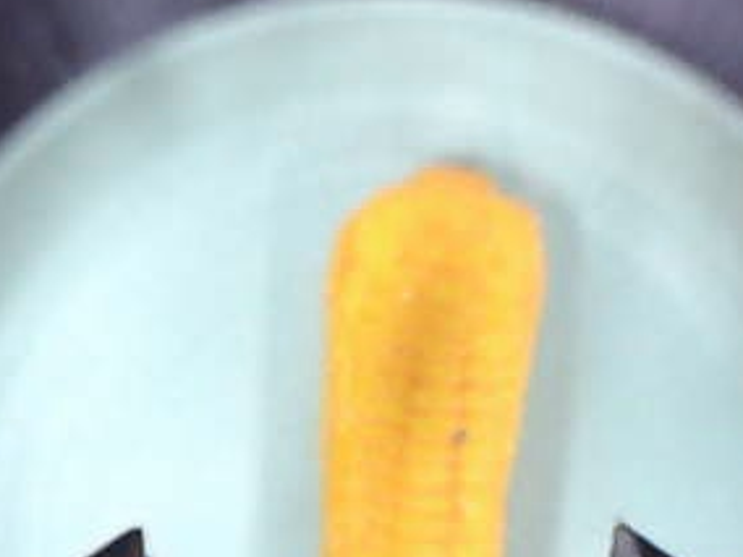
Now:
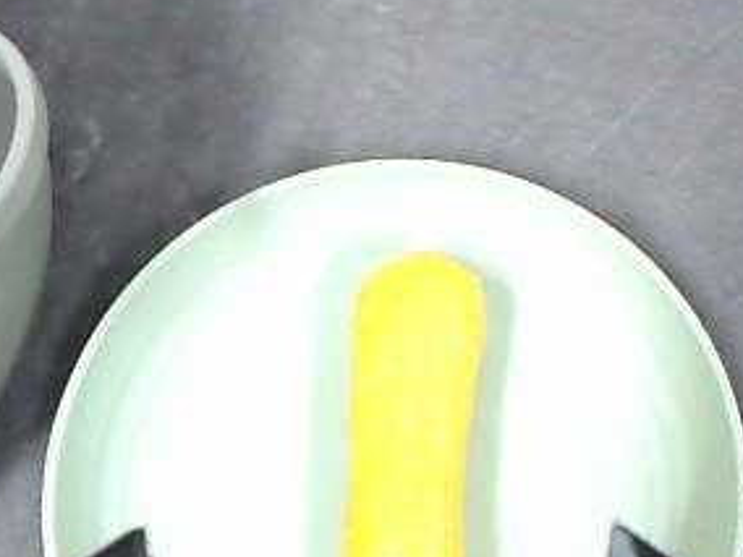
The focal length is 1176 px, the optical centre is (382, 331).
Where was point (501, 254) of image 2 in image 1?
[565, 160]
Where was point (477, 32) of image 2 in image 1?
out of view
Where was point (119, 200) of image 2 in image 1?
out of view
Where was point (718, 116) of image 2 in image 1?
out of view
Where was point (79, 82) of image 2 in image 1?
out of view
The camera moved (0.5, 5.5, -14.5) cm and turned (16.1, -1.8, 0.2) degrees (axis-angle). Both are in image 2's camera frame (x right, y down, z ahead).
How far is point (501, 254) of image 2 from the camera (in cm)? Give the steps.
In image 1: (565, 160)
Lens distortion: small
Corrected for the turn = (565, 160) rotated by (-16.1, 1.8, -0.2) degrees = (603, 492)
Disparity in y = 492 − 254 = 238 px
Pixels from centre = 492 − 331 = 161 px
Depth = (focal length × move down − pixels from centre × move ahead) ÷ disparity = (1176 × 5.5 − 161 × (-14.5)) ÷ 238 = (6468 − (-2334.5)) ÷ 238 = 8802.5 ÷ 238 = 37.0 cm
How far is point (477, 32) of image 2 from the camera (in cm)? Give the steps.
In image 1: out of view, so can't triangulate
Depth ≈ 41.4 cm
